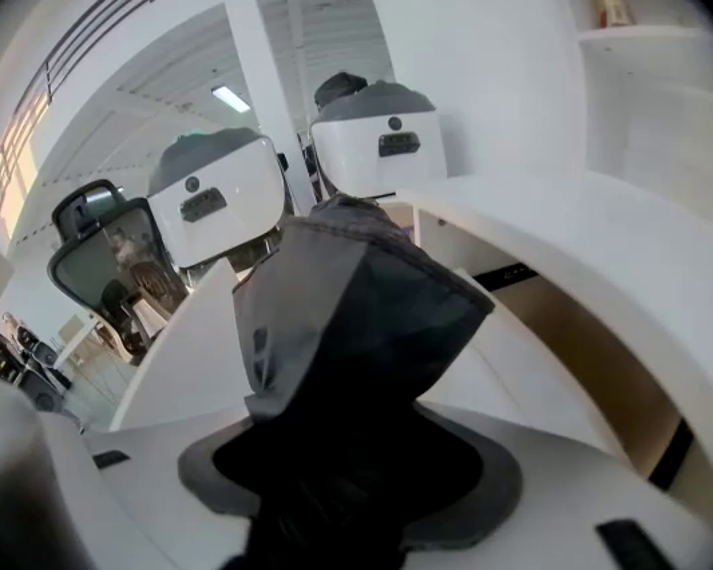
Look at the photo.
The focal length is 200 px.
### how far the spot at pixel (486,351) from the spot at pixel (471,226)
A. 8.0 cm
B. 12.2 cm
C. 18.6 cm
C. 18.6 cm

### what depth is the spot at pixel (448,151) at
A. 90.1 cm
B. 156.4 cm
A. 90.1 cm

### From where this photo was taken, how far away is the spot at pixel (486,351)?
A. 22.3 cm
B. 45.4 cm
A. 22.3 cm

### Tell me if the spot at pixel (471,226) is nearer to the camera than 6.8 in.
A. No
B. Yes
B. Yes

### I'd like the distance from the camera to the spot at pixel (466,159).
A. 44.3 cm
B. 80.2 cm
B. 80.2 cm

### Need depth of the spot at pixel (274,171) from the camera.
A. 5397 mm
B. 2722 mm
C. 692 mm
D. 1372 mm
C. 692 mm

